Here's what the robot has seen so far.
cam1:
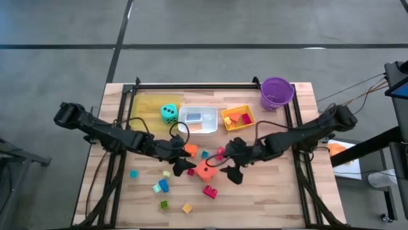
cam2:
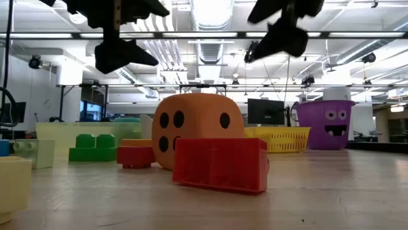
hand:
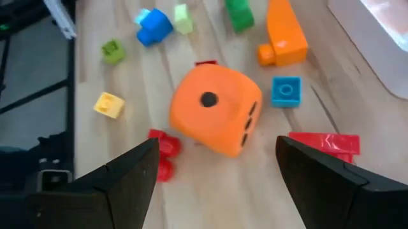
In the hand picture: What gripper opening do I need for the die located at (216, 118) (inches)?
Approximately 3.6 in
